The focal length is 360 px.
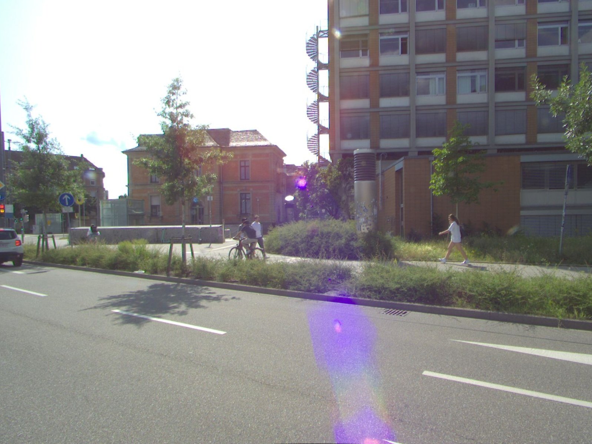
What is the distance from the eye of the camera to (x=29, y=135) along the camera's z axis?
18651mm

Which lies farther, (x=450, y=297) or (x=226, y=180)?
(x=226, y=180)

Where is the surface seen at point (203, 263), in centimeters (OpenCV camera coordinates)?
(-272, 118, 1092)

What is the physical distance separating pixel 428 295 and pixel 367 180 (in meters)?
8.18

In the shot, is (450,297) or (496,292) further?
(450,297)

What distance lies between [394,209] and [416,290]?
17.2 metres

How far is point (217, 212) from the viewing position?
154ft

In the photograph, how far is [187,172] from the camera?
1192cm

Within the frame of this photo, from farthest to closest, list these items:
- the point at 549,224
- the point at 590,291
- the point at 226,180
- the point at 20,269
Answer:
the point at 226,180, the point at 549,224, the point at 20,269, the point at 590,291

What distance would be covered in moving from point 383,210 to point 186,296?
21498 mm

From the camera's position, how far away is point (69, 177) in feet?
63.5

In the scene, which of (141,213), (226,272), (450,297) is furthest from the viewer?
(141,213)

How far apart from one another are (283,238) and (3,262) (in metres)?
13.5

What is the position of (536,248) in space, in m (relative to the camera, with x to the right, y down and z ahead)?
(8.25, 0.88, 12.04)

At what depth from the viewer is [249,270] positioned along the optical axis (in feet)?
32.3

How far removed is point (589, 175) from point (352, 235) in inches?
577

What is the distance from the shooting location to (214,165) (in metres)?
12.0

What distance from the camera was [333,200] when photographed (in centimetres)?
2893

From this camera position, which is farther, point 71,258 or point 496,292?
point 71,258

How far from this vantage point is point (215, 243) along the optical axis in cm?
2718

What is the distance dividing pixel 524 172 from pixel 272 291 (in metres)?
17.9

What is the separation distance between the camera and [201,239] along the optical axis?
27073 mm

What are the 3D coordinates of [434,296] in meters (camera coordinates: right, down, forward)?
(2.82, 1.45, 7.25)
